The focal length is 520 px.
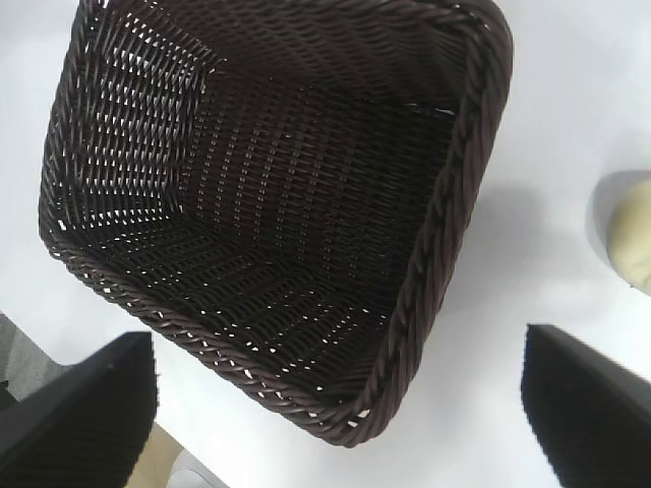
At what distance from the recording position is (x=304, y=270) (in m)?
0.334

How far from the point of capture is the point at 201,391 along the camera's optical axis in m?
0.386

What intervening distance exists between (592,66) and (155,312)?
250 mm

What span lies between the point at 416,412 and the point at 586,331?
10.3 cm

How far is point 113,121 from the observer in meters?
0.351

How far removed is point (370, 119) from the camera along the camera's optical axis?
0.317 metres

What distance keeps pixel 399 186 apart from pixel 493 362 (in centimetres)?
11.1

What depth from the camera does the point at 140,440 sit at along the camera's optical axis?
113 millimetres

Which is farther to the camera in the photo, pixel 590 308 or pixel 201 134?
pixel 201 134

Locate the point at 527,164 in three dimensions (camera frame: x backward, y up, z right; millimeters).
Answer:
(-271, 36, 102)

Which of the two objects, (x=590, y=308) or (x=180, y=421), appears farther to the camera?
(x=180, y=421)

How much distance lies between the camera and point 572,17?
26.4 centimetres

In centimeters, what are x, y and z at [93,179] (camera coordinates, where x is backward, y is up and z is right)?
(-35.1, 3.6, -15.8)

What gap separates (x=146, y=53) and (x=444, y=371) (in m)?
0.278

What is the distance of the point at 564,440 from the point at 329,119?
0.853 ft

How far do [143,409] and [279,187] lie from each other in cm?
24.3

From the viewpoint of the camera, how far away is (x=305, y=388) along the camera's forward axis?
226mm

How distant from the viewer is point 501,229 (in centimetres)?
27.7

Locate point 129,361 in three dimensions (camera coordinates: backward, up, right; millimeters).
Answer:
(-108, -26, -41)

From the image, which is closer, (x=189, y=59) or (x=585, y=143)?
(x=585, y=143)

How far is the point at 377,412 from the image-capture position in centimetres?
19.5
